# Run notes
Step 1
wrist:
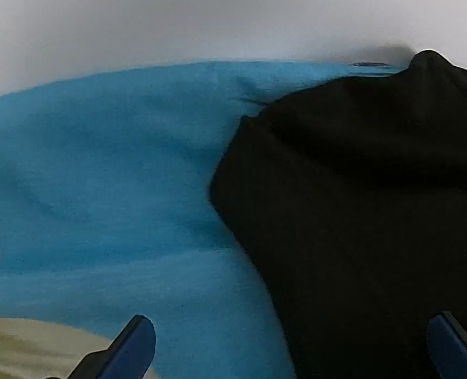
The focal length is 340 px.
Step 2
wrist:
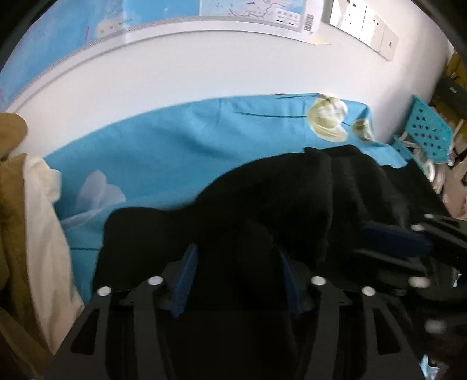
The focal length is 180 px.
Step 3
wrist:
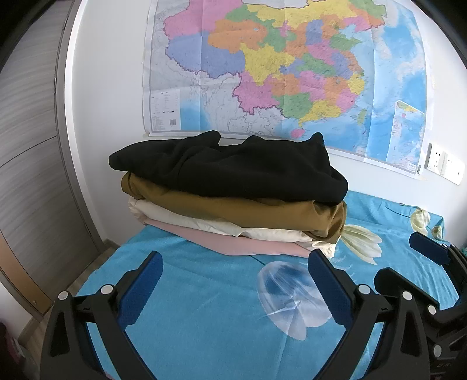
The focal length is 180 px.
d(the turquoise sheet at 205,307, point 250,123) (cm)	44
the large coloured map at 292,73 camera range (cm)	35
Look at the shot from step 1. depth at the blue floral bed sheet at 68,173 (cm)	17
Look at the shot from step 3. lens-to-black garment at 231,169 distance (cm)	25
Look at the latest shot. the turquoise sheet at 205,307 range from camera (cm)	22
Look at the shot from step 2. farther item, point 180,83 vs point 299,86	point 299,86
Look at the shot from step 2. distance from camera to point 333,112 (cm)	26
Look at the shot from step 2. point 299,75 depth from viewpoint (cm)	20
